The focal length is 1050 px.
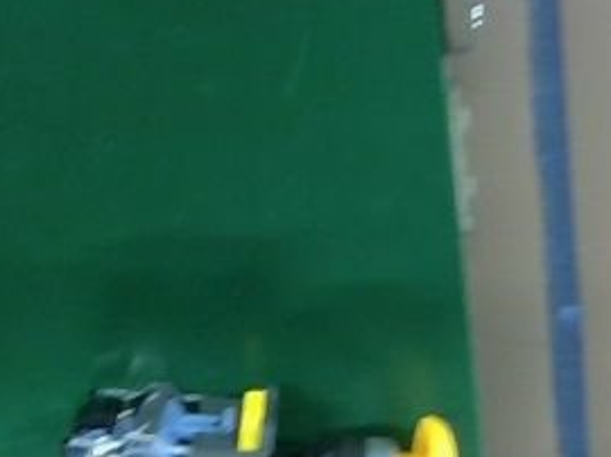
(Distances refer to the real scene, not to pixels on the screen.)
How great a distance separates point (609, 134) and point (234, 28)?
0.442 feet

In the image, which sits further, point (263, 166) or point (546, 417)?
point (546, 417)

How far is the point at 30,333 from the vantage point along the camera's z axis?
0.721 ft

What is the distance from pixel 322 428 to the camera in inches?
9.17

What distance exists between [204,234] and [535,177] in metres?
0.119

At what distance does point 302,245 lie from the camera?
0.223 m

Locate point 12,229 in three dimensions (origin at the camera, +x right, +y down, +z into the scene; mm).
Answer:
(-60, 0, 214)

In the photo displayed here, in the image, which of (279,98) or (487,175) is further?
(487,175)

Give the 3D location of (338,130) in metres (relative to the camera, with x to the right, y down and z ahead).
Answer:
(0.007, -0.021, 0.219)

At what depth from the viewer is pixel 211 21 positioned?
21.1 centimetres

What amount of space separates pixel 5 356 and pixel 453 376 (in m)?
0.097

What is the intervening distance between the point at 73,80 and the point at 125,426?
0.071m

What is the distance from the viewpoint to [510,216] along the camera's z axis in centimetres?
30.2

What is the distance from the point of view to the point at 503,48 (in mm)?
291

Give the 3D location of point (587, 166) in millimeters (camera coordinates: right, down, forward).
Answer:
(80, -18, 301)

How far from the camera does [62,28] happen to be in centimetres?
20.7

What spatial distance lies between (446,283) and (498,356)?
0.295ft

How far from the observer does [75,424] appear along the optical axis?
218 mm

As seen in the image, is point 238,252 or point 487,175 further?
point 487,175

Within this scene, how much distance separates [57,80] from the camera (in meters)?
0.209
